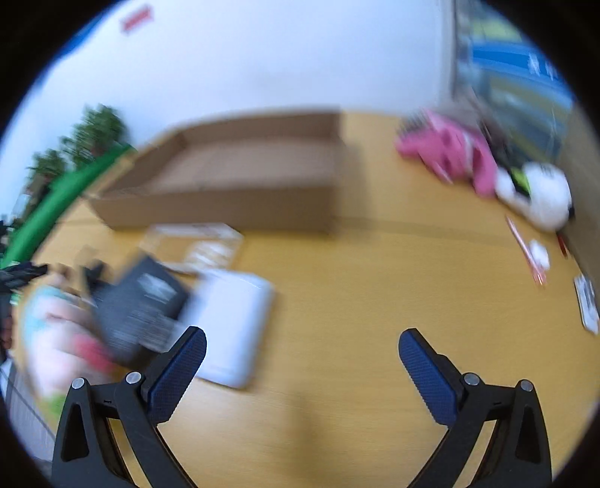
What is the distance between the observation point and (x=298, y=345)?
0.195m

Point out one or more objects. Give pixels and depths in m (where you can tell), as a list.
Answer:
- pink pen [525, 252]
- black box [138, 300]: 0.180 m
- pink plush [453, 154]: 0.339 m
- white plush [540, 195]

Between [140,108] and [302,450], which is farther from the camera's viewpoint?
[140,108]

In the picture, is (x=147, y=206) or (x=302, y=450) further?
(x=147, y=206)

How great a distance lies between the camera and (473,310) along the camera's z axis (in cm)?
19.9

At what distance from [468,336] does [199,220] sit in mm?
352

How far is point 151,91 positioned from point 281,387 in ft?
4.703

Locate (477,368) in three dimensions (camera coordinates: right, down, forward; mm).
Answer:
(170, 105, 156)

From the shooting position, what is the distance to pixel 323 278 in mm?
244

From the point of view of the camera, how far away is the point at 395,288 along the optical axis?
0.229 meters

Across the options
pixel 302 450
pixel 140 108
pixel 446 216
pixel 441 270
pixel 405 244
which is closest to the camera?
pixel 302 450

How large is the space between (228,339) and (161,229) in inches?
9.66

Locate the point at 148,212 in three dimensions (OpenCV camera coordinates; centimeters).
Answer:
(-23.3, -7.2, 28.8)

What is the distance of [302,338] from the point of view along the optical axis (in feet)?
0.655

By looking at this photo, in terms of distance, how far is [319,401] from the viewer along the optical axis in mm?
161

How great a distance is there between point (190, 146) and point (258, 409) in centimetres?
64.4

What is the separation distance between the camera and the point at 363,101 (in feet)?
2.608

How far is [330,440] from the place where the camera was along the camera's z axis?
0.136m
